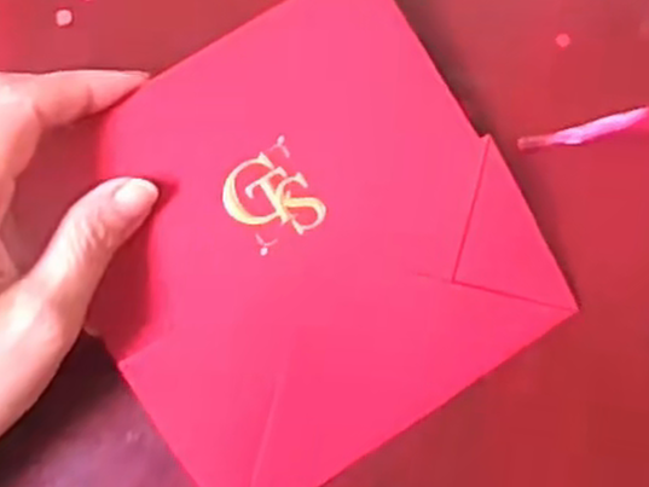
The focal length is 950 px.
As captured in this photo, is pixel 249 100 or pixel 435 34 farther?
pixel 435 34

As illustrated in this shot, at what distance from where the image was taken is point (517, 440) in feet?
1.055

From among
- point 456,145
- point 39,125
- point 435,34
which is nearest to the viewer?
point 39,125

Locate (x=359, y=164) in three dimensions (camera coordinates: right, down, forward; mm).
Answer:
(12, -26, 312)

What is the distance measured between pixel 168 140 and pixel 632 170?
16.4 centimetres

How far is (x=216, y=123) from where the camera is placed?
310 mm

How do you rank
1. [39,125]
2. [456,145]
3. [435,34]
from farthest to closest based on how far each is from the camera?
[435,34]
[456,145]
[39,125]

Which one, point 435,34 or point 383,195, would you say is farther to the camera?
point 435,34

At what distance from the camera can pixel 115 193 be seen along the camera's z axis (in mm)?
292

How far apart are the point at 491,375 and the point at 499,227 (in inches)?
1.99

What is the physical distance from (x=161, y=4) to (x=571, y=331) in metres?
0.185

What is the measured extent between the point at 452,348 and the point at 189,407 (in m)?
0.089

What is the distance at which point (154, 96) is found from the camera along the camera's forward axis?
306 mm

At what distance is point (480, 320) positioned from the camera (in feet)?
1.038

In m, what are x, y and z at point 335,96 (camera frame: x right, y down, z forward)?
(0.004, -0.048, 0.311)

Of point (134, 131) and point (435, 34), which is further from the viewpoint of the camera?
point (435, 34)

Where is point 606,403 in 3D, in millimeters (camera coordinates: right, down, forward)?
(98, 56, 325)

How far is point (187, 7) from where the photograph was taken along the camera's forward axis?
34.1 cm

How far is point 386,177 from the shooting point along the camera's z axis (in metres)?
0.311

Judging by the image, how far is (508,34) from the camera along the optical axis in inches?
13.64

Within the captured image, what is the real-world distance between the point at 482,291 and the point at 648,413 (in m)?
0.075

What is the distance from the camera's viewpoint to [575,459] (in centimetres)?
32.3
